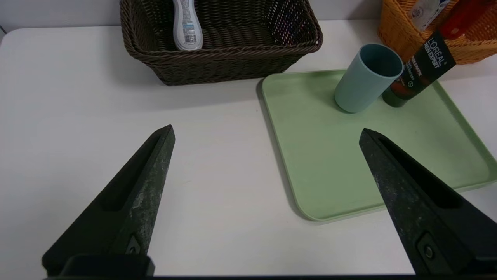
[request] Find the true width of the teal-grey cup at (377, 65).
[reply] Approx. 0.066 metres.
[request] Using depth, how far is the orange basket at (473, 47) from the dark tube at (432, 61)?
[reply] Approx. 0.161 metres.
